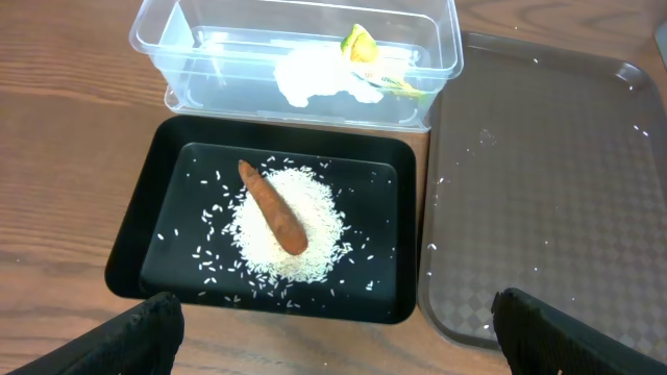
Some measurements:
Estimate the distance between the camera and pixel (70,304). Round it. Answer: 31 cm
Who is nearer to the camera, pixel (216,29) or pixel (59,322)? Answer: pixel (59,322)
How far does pixel (398,91) sit from pixel (216,29)? Round it. Answer: 27 cm
Quick one: depth of pixel (213,121)? Round it. Answer: 37 cm
